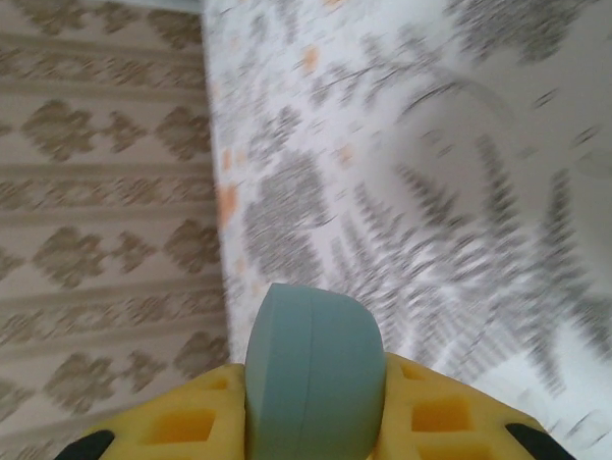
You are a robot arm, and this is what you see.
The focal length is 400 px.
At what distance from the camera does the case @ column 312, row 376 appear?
71mm.

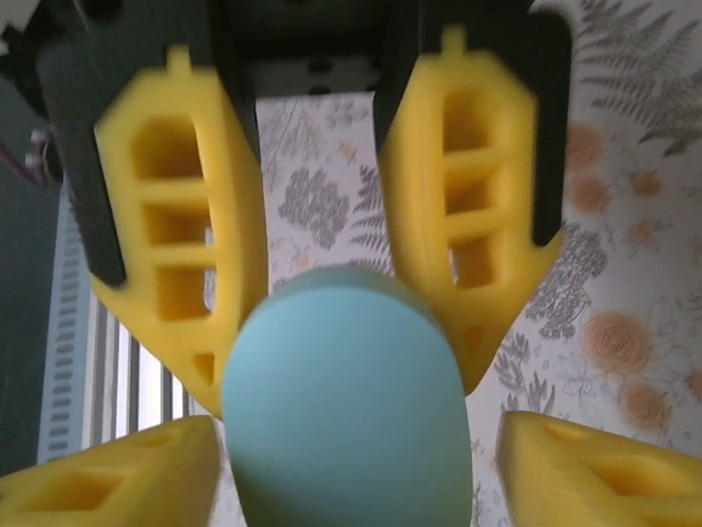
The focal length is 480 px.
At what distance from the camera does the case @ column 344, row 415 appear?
74mm.

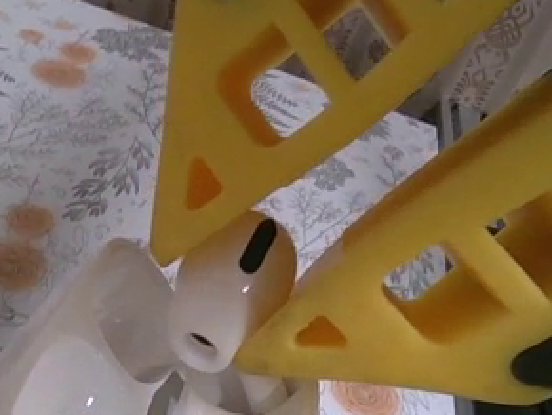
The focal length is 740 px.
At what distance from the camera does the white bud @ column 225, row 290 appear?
91mm.

